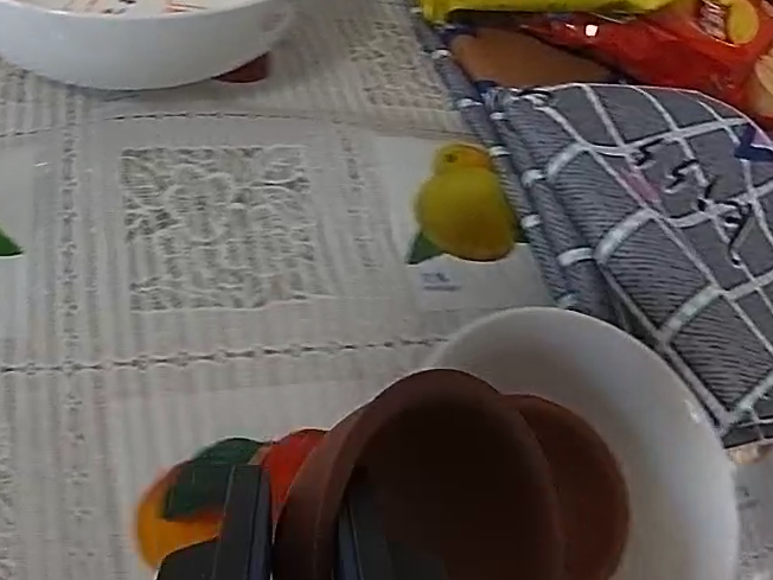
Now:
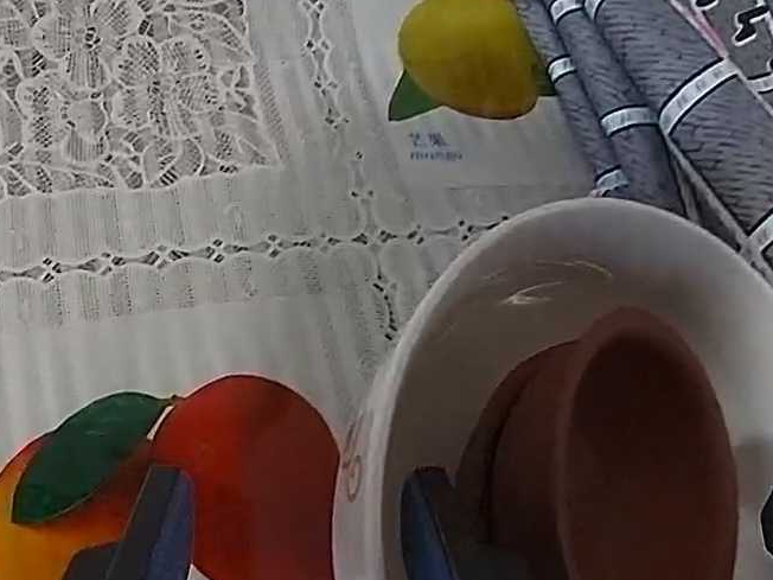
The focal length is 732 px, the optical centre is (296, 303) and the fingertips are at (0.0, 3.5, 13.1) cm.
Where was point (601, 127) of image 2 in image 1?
[558, 263]
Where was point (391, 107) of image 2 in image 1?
[410, 255]
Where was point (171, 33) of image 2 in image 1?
[257, 202]
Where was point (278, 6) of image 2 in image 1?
[329, 183]
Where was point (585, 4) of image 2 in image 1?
[546, 174]
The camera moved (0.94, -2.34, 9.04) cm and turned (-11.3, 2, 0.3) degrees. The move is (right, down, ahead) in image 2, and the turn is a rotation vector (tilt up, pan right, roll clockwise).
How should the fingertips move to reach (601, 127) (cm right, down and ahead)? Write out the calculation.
Match in image 1: (558, 263)
Lens distortion: too large to triangulate
Depth by eye: about 21.0 cm
Right of the camera: about 9.6 cm
Down from the camera: about -5.5 cm
Offset = (right, down, depth) - fingertips = (9.6, -5.5, 21.0) - (0.0, 3.5, 13.1) = (9.6, -9.0, 7.9) cm
Would the fingertips close on that exact spot? no
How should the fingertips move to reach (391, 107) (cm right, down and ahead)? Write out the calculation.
Match in image 1: (410, 255)
Lens distortion: small
Corrected for the turn = (410, 255) rotated by (11.3, -2, -0.3) degrees = (387, 106)
Parallax in x = 387 - 391 = -4 px, too small to triangulate
Depth by eye: about 21.1 cm
Right of the camera: about 2.9 cm
Down from the camera: about -5.9 cm
Offset = (right, down, depth) - fingertips = (2.9, -5.9, 21.1) - (0.0, 3.5, 13.1) = (2.9, -9.4, 8.0) cm
Would the fingertips close on that exact spot? no
